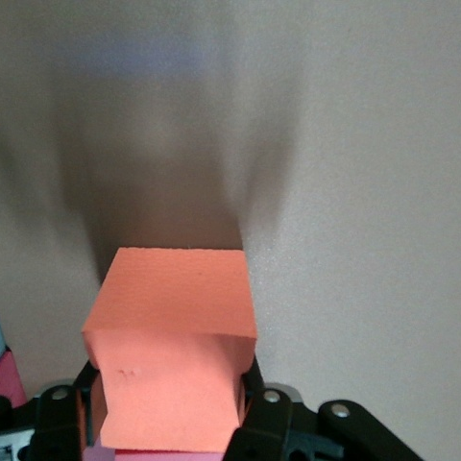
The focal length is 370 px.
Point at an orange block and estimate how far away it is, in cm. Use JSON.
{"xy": [169, 328], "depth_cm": 12.3}
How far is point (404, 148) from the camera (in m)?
0.15
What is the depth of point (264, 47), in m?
0.14
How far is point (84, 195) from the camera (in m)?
0.16
